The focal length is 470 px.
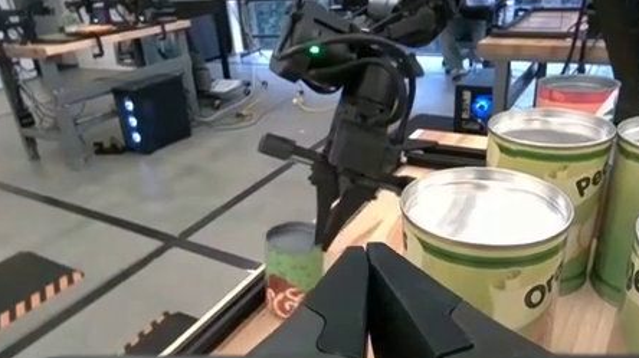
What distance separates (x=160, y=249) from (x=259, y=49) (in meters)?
3.874

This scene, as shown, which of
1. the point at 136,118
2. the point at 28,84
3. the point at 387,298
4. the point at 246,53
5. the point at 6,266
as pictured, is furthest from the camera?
the point at 246,53

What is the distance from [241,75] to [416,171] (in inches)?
178.22

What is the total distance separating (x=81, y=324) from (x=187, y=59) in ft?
8.142

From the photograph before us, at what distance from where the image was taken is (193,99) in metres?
3.797

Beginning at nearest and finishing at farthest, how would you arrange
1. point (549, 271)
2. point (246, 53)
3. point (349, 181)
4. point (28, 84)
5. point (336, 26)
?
point (549, 271)
point (336, 26)
point (349, 181)
point (28, 84)
point (246, 53)

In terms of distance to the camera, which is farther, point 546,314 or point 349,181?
point 349,181

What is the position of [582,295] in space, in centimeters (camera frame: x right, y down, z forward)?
(15.9, 7.1, 28.0)

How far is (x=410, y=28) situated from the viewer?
43.8 cm

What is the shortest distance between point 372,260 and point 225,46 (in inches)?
193.61

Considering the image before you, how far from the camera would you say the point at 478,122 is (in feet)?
8.821

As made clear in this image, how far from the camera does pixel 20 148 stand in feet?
12.033

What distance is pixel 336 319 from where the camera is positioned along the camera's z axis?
0.224 feet

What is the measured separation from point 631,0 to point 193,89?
357.3 centimetres

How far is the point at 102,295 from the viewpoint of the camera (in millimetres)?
1915

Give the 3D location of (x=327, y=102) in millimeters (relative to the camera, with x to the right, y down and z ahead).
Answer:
(70, -686, 4212)

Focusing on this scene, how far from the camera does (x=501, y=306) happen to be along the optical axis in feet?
0.578

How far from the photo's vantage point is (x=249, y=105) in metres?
4.320

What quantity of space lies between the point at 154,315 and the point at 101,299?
27.8cm

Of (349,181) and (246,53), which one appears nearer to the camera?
(349,181)

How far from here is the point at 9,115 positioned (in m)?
4.580

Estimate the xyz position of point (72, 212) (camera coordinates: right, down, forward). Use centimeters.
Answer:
(-139.9, 18.8, 262.6)

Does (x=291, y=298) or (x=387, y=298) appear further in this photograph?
(x=291, y=298)
